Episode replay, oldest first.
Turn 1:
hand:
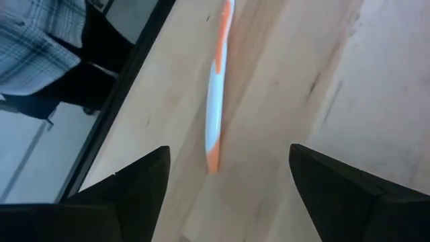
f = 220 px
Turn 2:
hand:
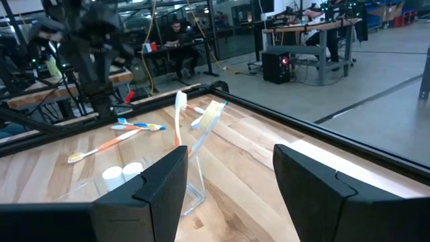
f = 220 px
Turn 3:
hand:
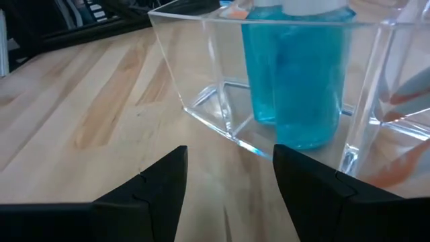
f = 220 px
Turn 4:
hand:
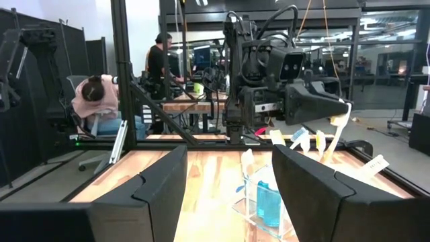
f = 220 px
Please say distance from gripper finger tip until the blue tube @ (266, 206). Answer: About 31.0 centimeters
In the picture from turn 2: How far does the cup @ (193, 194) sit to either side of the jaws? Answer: 4.3 centimeters to the left
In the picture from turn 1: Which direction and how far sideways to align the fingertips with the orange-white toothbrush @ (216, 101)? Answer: 0.9 centimeters to the left
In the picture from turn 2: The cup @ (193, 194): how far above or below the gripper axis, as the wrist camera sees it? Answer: 17.2 centimeters down
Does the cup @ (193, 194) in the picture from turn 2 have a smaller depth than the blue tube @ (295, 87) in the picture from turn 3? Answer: No
